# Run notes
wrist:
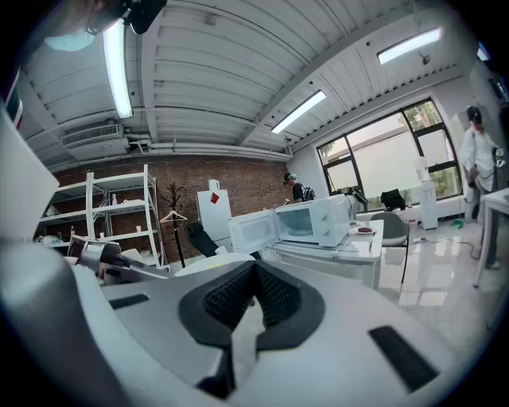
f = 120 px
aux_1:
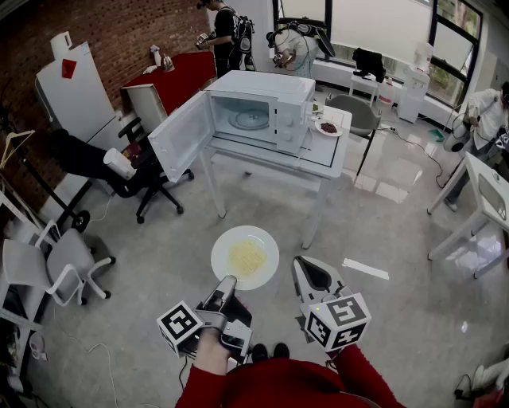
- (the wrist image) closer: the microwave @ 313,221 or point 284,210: the microwave @ 313,221
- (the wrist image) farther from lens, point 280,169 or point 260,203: point 280,169
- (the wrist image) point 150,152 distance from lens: 1.7 m
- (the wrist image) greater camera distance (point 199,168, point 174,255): point 199,168
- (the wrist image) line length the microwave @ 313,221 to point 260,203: 2.5 m
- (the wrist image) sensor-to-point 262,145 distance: 3.3 m
